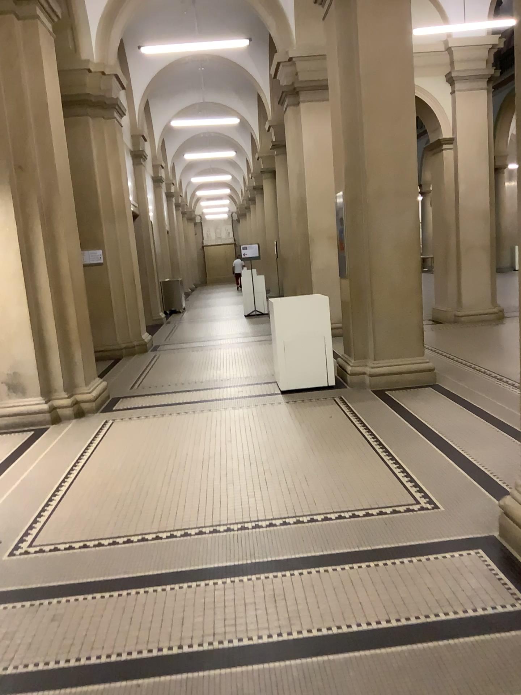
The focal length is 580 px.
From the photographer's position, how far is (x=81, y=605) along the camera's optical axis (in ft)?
8.55

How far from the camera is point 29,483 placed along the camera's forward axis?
4.13 m

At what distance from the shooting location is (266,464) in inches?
163

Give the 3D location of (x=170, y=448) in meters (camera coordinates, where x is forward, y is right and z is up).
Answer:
(4.66, -0.73, -0.83)

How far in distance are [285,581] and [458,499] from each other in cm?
124

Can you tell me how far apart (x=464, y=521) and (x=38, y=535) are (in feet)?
7.83

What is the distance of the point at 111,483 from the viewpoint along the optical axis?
13.1ft

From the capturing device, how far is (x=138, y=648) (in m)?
2.27

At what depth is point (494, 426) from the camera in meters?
4.43

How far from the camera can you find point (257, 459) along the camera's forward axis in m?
4.26

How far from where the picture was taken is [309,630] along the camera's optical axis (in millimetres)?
2289

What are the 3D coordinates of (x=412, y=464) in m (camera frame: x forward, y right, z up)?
(3.89, 1.02, -0.80)

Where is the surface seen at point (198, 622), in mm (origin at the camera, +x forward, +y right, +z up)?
(2406, -264, -1150)

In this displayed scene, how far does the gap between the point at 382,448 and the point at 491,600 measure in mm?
1896

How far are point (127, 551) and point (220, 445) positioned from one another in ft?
5.39

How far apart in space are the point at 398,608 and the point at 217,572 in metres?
0.87

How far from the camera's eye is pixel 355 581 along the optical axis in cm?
260
